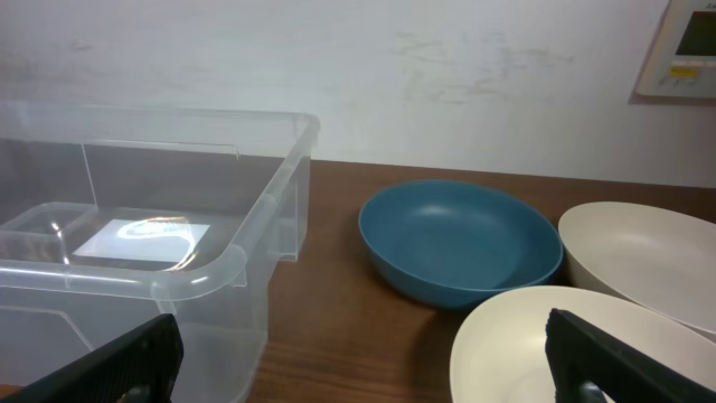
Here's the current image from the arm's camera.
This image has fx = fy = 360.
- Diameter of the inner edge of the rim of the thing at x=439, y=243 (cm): 19.0
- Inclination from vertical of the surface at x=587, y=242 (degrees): 45
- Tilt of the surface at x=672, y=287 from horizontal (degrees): 1
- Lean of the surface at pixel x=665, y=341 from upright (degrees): 34
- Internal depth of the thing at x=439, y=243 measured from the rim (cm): 4.4
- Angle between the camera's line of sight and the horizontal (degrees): 30
